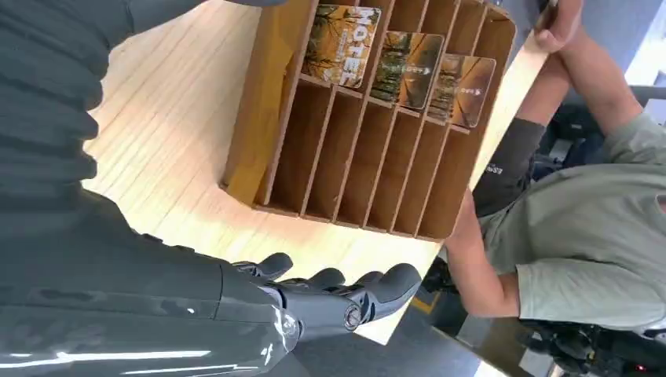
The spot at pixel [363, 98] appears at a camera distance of 9.6 in.
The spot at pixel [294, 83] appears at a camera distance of 8.9 in.
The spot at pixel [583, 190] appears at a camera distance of 31.2 in.
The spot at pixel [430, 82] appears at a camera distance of 9.7 in.
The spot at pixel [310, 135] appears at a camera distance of 10.0 in.
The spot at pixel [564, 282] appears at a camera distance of 25.9 in.
